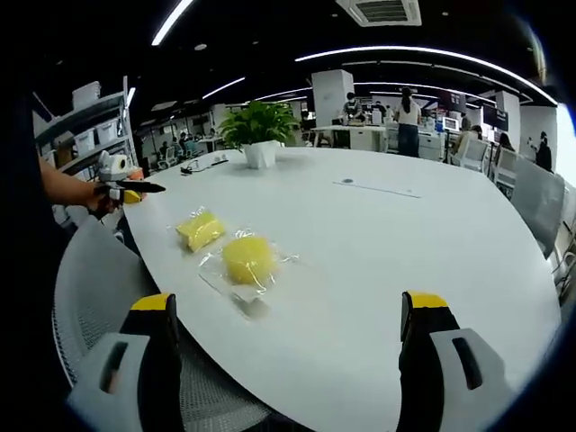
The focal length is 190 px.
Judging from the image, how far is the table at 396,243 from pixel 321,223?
roughly 6.4 in
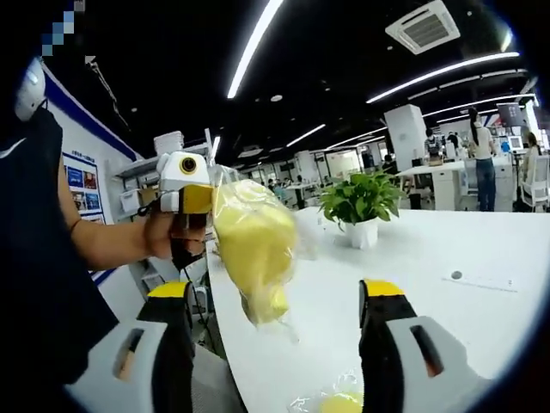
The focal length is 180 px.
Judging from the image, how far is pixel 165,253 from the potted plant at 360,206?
roughly 23.0 in
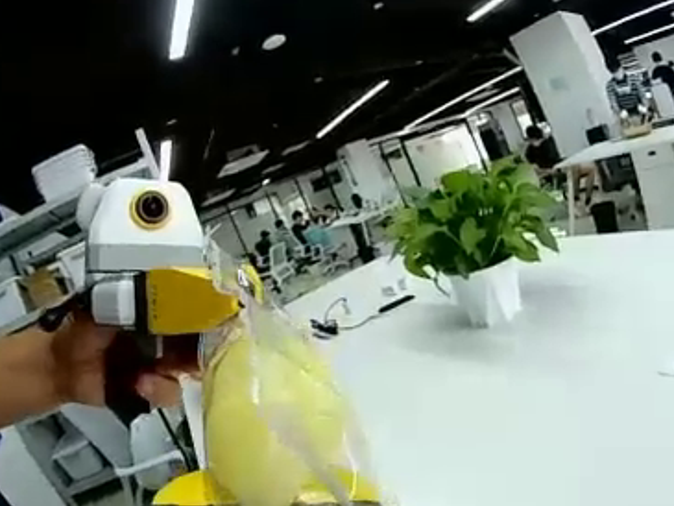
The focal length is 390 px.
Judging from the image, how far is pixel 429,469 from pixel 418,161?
roughly 236.1 in
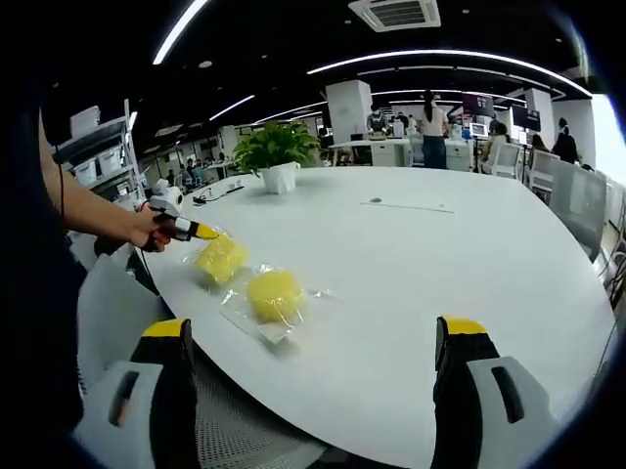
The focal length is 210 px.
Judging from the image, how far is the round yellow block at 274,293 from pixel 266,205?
roughly 21.9 in
